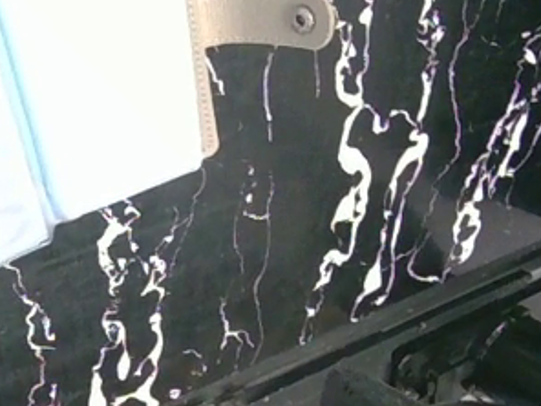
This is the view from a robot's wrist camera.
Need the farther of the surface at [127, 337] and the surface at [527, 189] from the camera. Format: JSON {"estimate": "surface at [527, 189]"}
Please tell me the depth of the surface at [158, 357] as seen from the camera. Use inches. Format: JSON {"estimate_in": 14.7}
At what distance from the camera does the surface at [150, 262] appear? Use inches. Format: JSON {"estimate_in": 13.6}
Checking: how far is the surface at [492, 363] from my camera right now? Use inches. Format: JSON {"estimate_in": 21.7}
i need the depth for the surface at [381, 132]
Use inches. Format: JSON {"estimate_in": 16.3}
